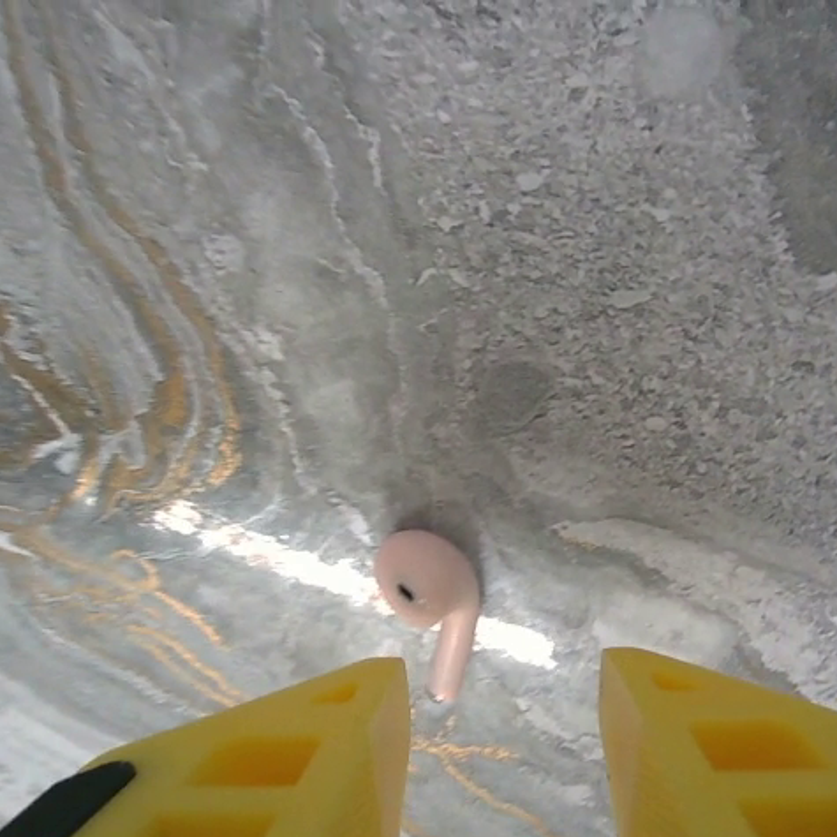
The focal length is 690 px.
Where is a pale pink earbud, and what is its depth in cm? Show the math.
Pixel: (429, 582)
Edge pixels: (410, 623), (478, 591)
Apparent size = sqrt((478 - 410)^2 + (623 - 591)^2) = 75 px
True size: about 1.2 cm
Depth = focal length * true size / apparent size = 690 * 1.2 / 75 = 11.0 cm
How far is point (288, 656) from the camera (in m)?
0.126
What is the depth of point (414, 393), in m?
0.111
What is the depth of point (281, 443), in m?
0.115
